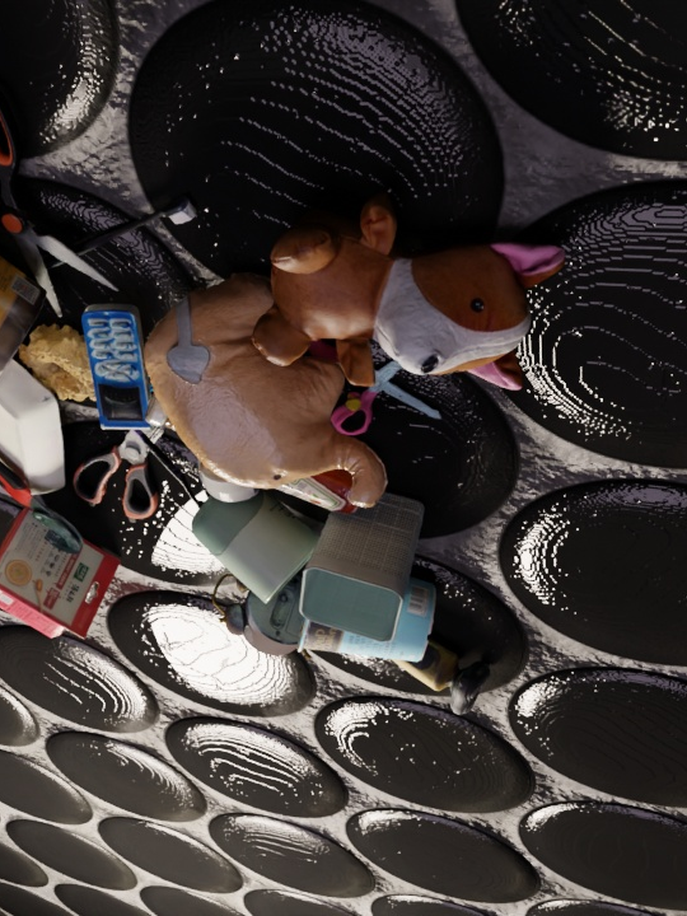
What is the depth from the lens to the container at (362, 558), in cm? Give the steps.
Edges: (386, 493), (347, 632)
Physical span parallel to the image plane ≈ 13.2 cm
Apparent span = √((386 - 347)² + (632 - 493)²) = 144 px
Focal length ≈ 1170 px
Distance = focal length × physical span / apparent span = 1170 × 13.2 / 144 = 107.2 cm
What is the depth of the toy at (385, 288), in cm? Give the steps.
Edges: (269, 259), (528, 326)
Physical span parallel to the image plane ≈ 18.9 cm
Apparent span = √((528 - 269)² + (326 - 259)²) = 268 px
Distance = focal length × physical span / apparent span = 1170 × 18.9 / 268 = 82.5 cm
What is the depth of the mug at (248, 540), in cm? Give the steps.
Edges: (206, 498), (293, 577)
Physical span parallel to the image plane ≈ 11.3 cm
Apparent span = √((293 - 206)² + (577 - 498)²) = 118 px
Distance = focal length × physical span / apparent span = 1170 × 11.3 / 118 = 112.0 cm
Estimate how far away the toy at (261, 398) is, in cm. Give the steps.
Edges: (198, 290), (372, 507)
Physical span parallel to the image plane ≈ 22.6 cm
Apparent span = √((372 - 198)² + (507 - 290)²) = 278 px
Distance = focal length × physical span / apparent span = 1170 × 22.6 / 278 = 95.1 cm
